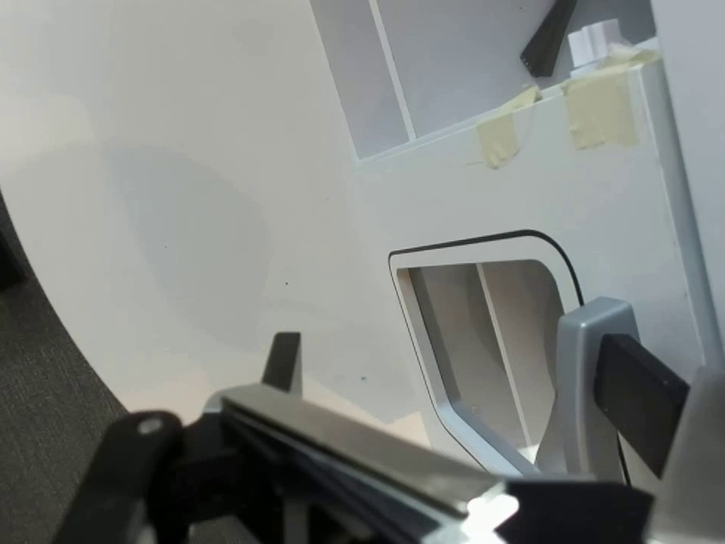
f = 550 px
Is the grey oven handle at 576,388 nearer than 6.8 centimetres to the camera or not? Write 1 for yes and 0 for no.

0

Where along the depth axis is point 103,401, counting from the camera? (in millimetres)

Depth: 1151 millimetres.

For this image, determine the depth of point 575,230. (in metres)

Close to 0.177 metres.

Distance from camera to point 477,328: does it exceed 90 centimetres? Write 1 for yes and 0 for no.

0

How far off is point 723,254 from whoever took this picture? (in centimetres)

Maybe 13.4 centimetres.

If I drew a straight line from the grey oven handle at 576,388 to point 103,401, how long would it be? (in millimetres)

Somewhere around 1184 millimetres.

